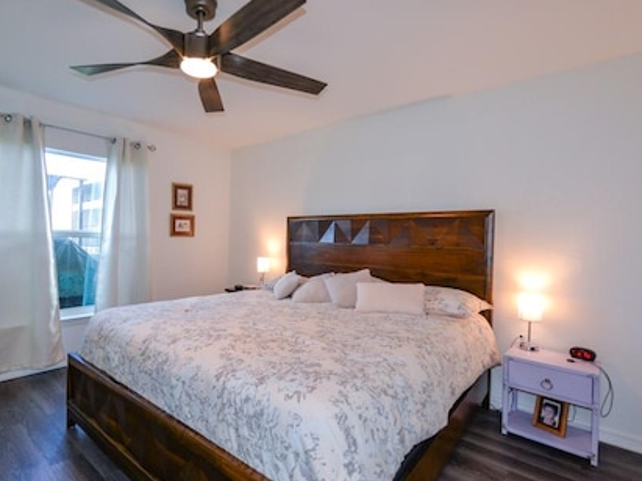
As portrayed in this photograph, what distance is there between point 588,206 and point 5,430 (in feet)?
13.8

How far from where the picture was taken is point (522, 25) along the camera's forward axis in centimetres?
227

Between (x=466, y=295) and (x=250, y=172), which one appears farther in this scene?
(x=250, y=172)

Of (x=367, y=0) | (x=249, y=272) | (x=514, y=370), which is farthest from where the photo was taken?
(x=249, y=272)

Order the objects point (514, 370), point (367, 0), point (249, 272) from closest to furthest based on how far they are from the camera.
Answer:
1. point (367, 0)
2. point (514, 370)
3. point (249, 272)

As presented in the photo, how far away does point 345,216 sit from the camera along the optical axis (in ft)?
12.2

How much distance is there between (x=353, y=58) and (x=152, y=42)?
1.33m

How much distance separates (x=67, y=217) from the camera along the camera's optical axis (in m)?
3.60

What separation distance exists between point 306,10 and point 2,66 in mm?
2377

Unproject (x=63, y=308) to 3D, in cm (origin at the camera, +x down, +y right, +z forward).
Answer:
(73, -275, 360)

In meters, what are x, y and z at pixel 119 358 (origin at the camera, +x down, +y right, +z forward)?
(0.67, -1.13, 1.89)

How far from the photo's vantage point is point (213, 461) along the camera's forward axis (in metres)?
1.30

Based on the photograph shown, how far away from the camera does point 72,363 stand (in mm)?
2213

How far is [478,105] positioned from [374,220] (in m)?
1.24

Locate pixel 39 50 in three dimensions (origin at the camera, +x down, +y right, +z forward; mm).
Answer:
(-1278, -1931, 2456)

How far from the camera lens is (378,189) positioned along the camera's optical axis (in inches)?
142

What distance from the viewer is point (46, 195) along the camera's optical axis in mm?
3134

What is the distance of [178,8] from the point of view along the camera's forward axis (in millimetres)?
2067

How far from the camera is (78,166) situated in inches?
145

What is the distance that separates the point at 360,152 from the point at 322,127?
1.93 ft

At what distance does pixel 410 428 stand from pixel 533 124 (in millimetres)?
2470

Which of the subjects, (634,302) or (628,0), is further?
(634,302)

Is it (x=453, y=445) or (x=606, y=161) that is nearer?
(x=453, y=445)
